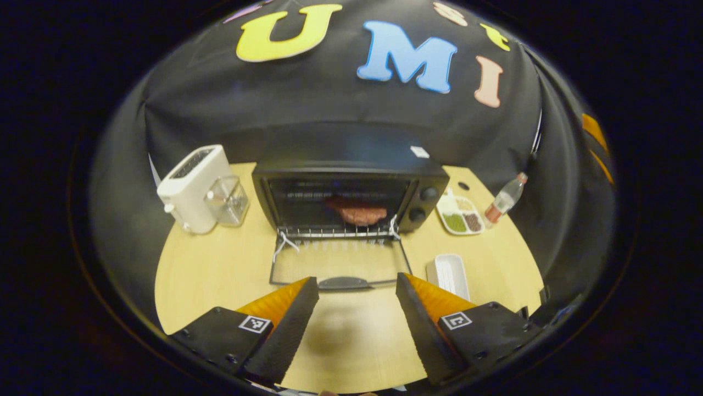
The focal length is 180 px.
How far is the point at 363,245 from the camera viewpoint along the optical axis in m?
0.386

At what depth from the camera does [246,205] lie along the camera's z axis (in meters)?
0.431

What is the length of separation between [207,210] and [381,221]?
1.440ft

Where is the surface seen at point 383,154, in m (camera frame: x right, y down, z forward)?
(0.058, -0.097, 0.309)

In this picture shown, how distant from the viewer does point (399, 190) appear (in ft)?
1.066

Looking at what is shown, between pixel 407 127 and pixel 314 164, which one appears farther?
pixel 407 127

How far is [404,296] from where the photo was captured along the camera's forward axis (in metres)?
0.115

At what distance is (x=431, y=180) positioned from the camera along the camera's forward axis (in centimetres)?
28.6

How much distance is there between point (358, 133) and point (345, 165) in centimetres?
16.3

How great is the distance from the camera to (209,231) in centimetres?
36.4

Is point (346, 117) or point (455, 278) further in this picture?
point (346, 117)

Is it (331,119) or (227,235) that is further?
(331,119)

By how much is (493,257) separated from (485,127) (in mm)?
598

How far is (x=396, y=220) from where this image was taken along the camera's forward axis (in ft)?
1.243

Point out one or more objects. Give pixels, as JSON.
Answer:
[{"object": "oven", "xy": [351, 187]}]

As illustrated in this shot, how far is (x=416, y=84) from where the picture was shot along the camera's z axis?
0.425 m

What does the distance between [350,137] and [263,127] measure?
13.03 inches

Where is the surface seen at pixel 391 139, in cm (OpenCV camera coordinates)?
(9.2, -16.2, 37.6)
